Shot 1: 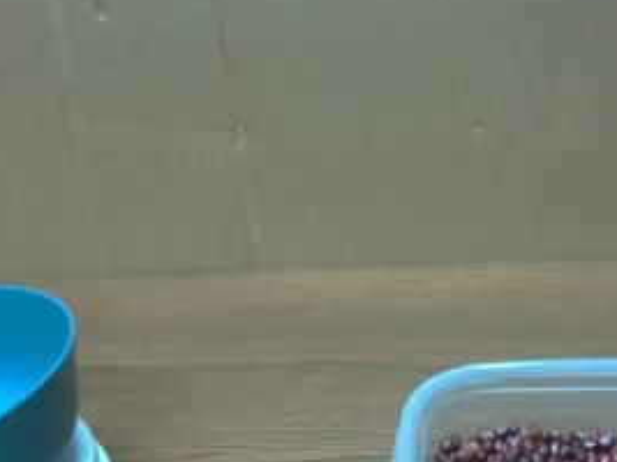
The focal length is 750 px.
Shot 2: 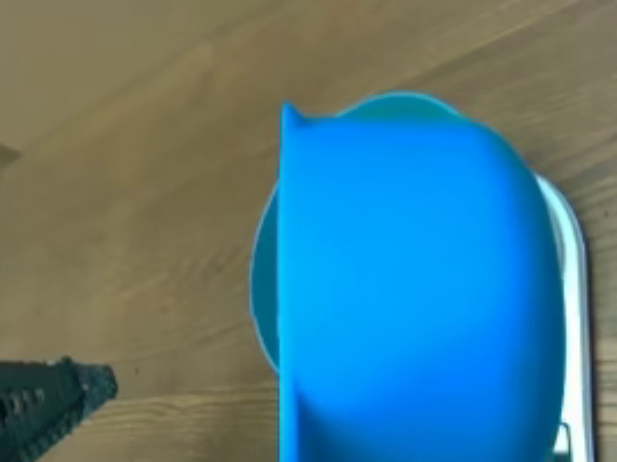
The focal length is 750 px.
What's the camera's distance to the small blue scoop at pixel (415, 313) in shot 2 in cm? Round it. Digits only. 10
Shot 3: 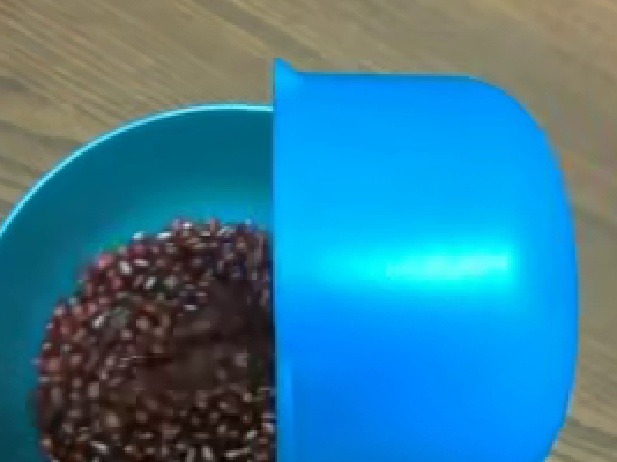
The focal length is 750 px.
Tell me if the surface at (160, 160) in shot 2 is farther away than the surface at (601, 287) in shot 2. yes
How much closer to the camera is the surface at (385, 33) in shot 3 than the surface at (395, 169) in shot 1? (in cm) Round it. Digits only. 22
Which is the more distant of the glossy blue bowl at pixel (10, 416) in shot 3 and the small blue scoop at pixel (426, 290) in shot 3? glossy blue bowl
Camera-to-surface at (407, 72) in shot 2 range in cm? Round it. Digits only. 56
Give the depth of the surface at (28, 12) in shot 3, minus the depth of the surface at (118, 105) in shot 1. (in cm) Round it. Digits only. -28
